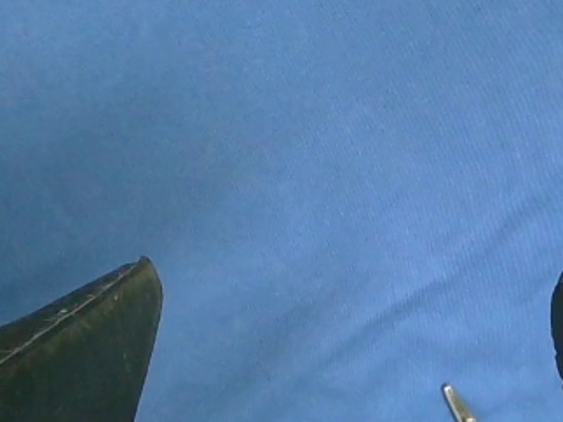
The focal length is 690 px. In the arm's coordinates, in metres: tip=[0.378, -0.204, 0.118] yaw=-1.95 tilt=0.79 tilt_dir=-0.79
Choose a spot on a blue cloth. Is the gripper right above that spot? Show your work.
Blue cloth: at (295, 39)
Spot straight below the gripper: (250, 208)
Error right in the image: about 0.017 m
Error up in the image: about 0.057 m
Image right, in the arm's axes = (cos(yaw), sin(yaw)) = (cos(-1.95), sin(-1.95)) = (-0.370, -0.929)
Image up, in the arm's axes = (-sin(yaw), cos(yaw)) = (0.929, -0.370)
Move = error right * image right + error up * image up = 0.017 * (-0.370, -0.929) + 0.057 * (0.929, -0.370) = (0.047, -0.037) m
Target = tip + move = (0.378, -0.204) + (0.047, -0.037) = (0.425, -0.241) m
Length of the move = sqrt(0.047^2 + (-0.037)^2) = 0.060 m
Lined up (within 0.02 m)? 0.060 >= 0.02, so no
